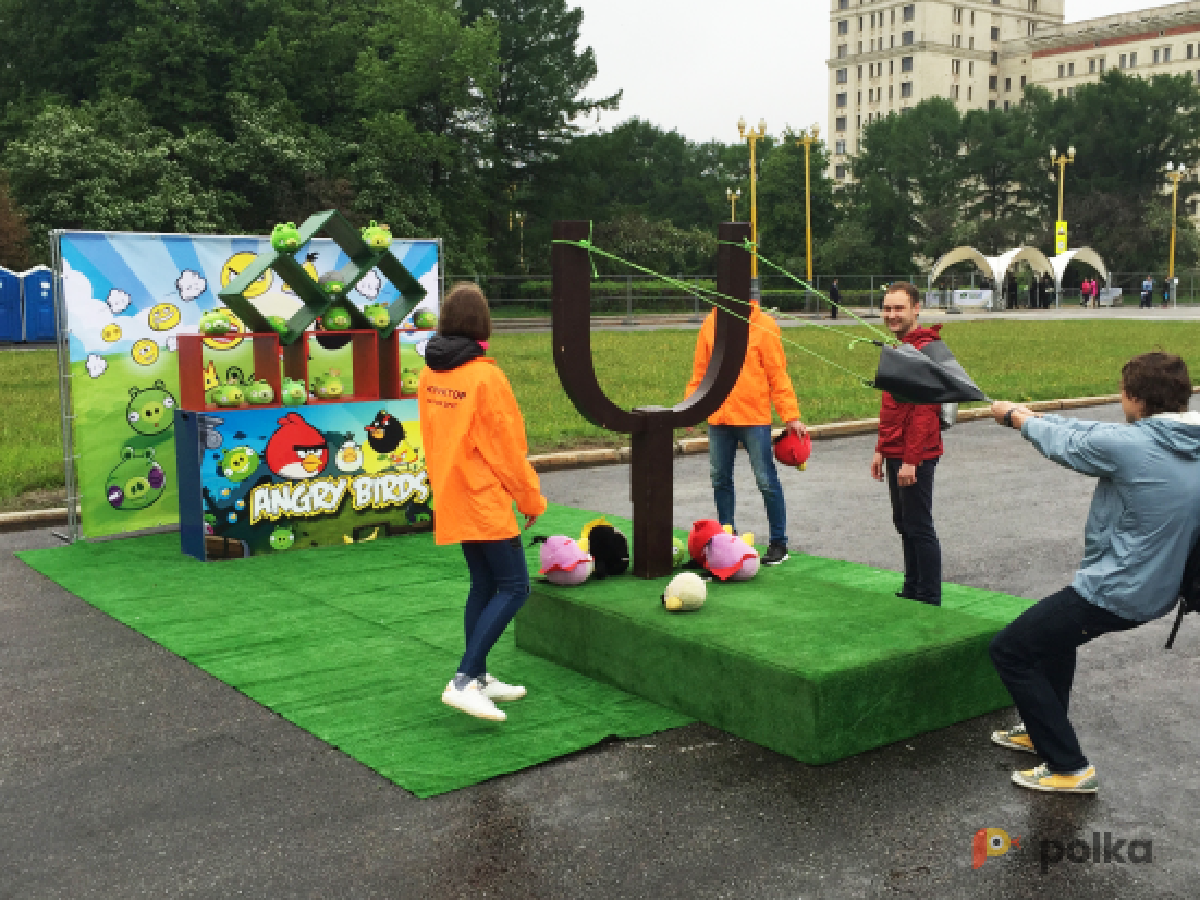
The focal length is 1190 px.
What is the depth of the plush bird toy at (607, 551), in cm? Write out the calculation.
Edges: (593, 519), (618, 575)
True span ~ 32.4 cm
Span in the image = sqrt((618 - 593)**2 + (575 - 519)**2) = 61 px
Depth = focal length * true span / span in the image = 1190 * 32.4 / 61 = 632.1 cm
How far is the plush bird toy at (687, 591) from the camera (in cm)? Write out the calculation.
Edges: (663, 592), (706, 592)
True span ~ 20.4 cm
Span in the image = 706 - 663 = 43 px
Depth = focal length * true span / span in the image = 1190 * 20.4 / 43 = 564.6 cm
